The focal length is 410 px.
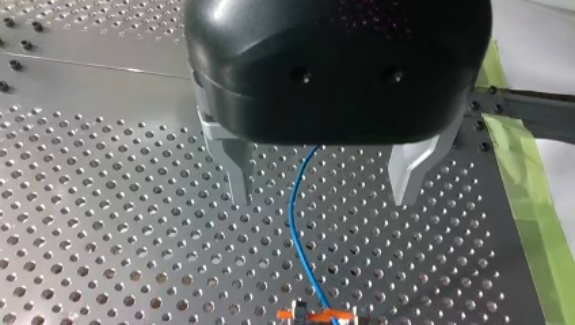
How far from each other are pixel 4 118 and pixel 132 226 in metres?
0.170

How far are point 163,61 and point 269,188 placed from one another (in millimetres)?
194

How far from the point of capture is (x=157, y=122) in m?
0.409

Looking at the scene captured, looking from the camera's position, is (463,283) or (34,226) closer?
(34,226)

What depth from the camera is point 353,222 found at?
0.380 m

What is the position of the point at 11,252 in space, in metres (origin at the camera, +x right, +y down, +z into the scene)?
(-0.220, 0.061, 0.324)

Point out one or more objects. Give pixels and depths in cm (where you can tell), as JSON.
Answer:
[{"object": "orange-tabbed fork clip", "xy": [316, 316]}, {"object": "blue cable", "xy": [292, 224]}, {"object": "counter", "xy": [102, 224], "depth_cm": 34.9}]

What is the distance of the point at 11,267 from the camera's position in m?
0.318

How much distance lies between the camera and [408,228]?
1.267 feet

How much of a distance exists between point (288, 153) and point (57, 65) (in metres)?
0.257

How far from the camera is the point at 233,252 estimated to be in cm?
35.0

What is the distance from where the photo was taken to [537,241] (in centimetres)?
39.9

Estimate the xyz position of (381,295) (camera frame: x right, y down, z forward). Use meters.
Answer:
(0.076, 0.103, 0.351)

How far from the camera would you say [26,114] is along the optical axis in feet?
1.287

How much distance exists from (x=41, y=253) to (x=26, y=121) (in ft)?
0.456

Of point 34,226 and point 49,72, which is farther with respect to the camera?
point 49,72

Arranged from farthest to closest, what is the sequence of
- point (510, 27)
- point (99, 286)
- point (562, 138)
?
point (510, 27) → point (562, 138) → point (99, 286)

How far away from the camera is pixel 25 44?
1.435 feet
